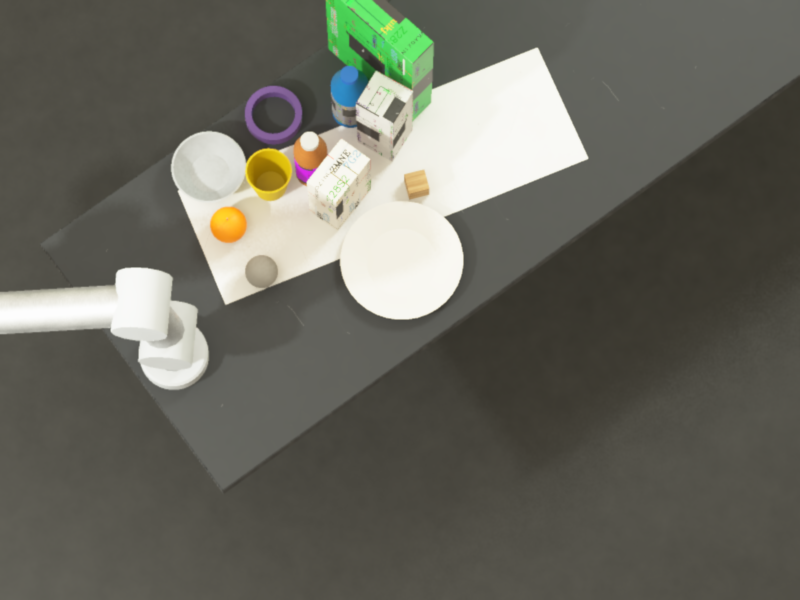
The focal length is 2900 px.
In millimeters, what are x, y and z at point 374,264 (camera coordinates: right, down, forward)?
(-44, -61, 4987)

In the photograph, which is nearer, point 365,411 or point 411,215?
point 411,215

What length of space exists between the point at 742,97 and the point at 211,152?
93.1 cm

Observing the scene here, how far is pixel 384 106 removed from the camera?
15.884 ft

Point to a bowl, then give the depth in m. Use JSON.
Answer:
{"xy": [208, 167], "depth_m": 5.031}

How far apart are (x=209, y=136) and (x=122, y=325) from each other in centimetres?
56.0

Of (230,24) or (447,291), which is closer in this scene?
(447,291)

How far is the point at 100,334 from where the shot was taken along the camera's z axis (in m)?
5.63

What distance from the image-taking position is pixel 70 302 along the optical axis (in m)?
4.61

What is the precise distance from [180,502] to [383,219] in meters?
0.85

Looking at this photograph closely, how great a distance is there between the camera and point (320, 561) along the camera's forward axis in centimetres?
551.5

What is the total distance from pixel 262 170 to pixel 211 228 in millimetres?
142

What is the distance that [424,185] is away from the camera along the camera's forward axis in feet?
16.37

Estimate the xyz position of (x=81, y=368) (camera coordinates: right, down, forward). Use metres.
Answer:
(-0.616, 0.132, 5.611)

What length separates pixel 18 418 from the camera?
5585 millimetres

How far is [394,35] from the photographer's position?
4.77 m

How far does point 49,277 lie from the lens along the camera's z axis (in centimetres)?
565.8
